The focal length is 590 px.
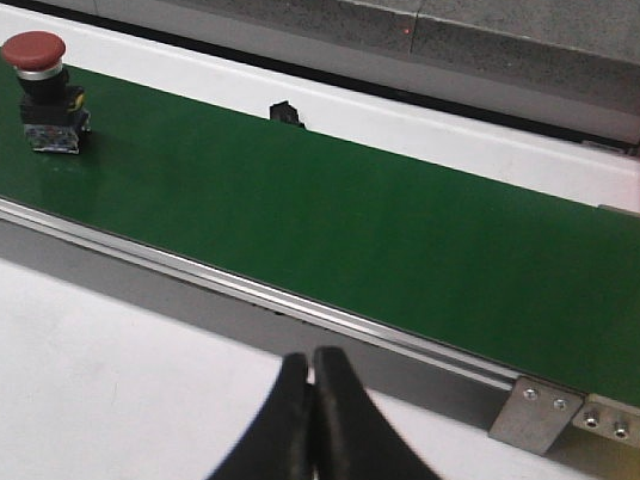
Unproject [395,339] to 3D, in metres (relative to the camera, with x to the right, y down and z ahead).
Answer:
(0.042, 0.055, 0.327)

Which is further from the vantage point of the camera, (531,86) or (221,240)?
(531,86)

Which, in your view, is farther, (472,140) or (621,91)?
(472,140)

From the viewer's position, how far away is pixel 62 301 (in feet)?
1.329

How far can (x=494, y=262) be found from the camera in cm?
36.1

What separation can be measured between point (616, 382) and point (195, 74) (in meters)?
0.478

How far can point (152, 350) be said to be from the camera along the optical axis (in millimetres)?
383

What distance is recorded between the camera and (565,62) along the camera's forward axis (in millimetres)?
504

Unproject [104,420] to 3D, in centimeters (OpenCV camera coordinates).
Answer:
(-12.8, 10.7, 35.0)

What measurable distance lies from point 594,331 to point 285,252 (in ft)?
0.586

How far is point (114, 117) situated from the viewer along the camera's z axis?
43.9 centimetres

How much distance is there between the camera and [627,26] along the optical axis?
0.527m

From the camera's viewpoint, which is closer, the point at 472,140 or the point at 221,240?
the point at 221,240

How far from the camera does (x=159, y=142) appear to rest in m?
0.421

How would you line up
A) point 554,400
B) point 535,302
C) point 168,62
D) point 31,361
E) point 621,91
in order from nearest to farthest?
1. point 554,400
2. point 535,302
3. point 31,361
4. point 621,91
5. point 168,62

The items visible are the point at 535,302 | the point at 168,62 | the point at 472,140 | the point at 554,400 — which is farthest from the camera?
the point at 168,62

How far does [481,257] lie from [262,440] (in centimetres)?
30.3

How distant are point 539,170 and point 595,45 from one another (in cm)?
11.0

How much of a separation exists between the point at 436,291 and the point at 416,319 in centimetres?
2.4

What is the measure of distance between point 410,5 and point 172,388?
0.385 metres

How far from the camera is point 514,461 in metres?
0.349

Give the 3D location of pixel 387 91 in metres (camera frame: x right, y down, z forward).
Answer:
(0.068, -0.150, 0.596)

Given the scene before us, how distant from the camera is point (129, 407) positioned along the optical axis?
356 millimetres
